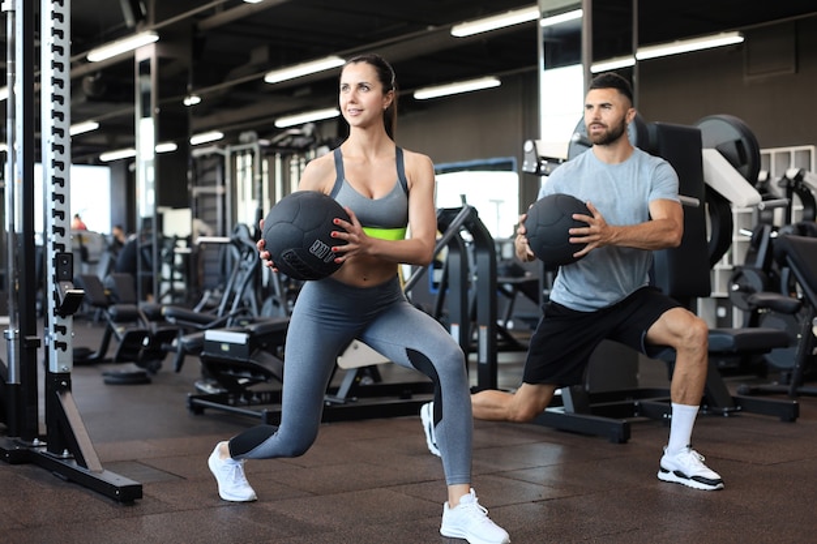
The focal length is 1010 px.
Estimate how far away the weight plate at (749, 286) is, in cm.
678.1
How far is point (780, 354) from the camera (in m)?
6.426
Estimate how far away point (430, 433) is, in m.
3.777
